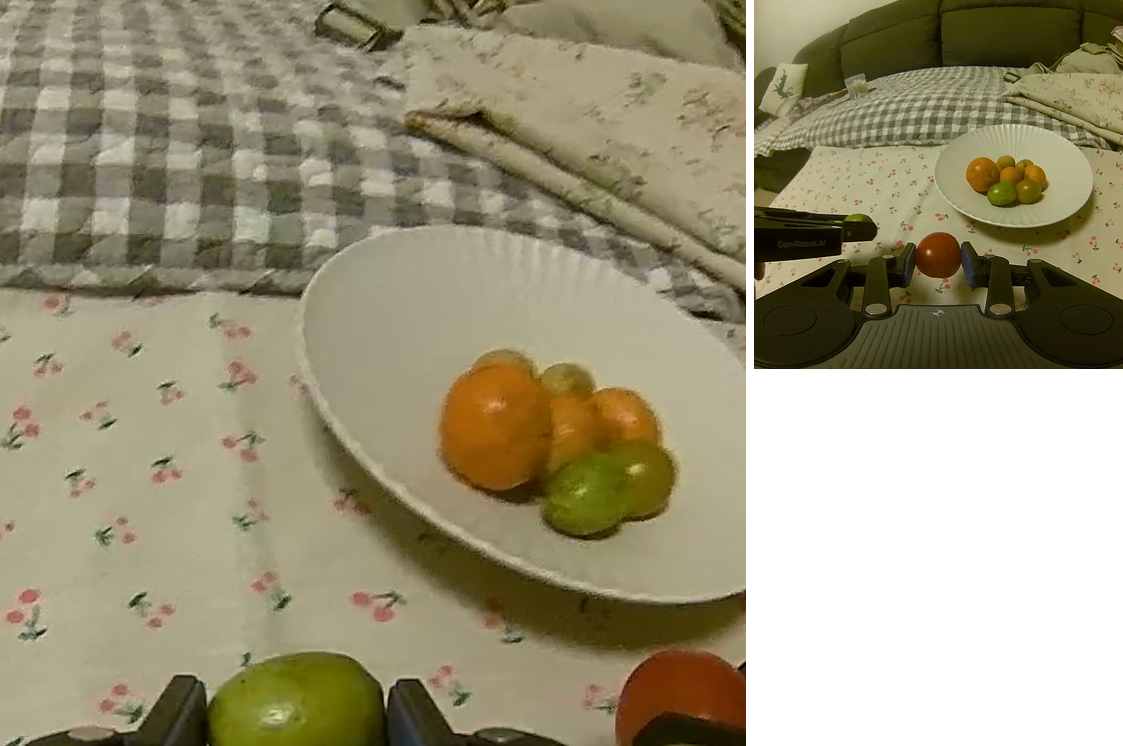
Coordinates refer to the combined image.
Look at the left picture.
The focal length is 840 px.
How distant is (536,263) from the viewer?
393 mm

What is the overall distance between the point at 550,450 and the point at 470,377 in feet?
0.128

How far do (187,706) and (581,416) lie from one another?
21.1 cm

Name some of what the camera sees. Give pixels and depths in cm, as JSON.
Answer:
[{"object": "green lime", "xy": [295, 720], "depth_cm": 13.4}]

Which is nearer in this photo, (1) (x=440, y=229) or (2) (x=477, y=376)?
(2) (x=477, y=376)

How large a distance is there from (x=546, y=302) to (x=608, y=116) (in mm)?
234

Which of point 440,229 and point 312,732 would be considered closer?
point 312,732

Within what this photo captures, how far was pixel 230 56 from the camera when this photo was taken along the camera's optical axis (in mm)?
453

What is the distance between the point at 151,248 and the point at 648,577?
0.781 feet

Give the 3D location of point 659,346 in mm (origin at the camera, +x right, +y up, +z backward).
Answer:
(133, 15, -377)

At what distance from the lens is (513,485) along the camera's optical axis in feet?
0.933

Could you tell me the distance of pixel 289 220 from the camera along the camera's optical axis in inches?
14.64

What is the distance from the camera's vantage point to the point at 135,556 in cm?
24.9

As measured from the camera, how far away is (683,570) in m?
0.264

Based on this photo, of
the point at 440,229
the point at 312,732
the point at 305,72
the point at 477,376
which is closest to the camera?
the point at 312,732

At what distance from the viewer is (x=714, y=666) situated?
6.77 inches

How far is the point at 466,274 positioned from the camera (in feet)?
1.247

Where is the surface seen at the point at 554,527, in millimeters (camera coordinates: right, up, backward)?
(62, -51, -278)
